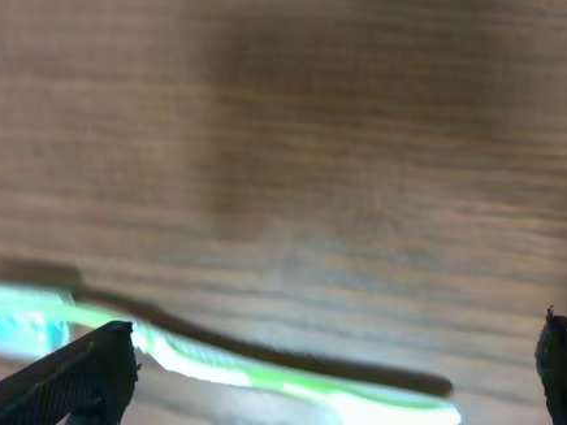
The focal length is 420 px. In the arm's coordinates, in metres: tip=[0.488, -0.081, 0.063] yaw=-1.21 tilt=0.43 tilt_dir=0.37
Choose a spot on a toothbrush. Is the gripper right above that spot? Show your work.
Toothbrush: at (17, 316)
Going straight down, the gripper lands at: (325, 273)
Gap right in the picture: about -0.117 m
Gap up in the picture: about -0.016 m
Picture right, in the arm's axes = (cos(yaw), sin(yaw)) = (cos(-1.21), sin(-1.21)) = (0.353, -0.936)
Picture up, in the arm's axes = (-sin(yaw), cos(yaw)) = (0.936, 0.353)
Move = gap right * picture right + gap up * picture up = -0.117 * (0.353, -0.936) + (-0.016) * (0.936, 0.353) = (-0.056, 0.104) m
Goal = tip + move = (0.488, -0.081) + (-0.056, 0.104) = (0.432, 0.023) m
Distance to move = sqrt((-0.056)^2 + 0.104^2) = 0.118 m
Lined up (within 0.02 m)? 0.118 >= 0.02, so no
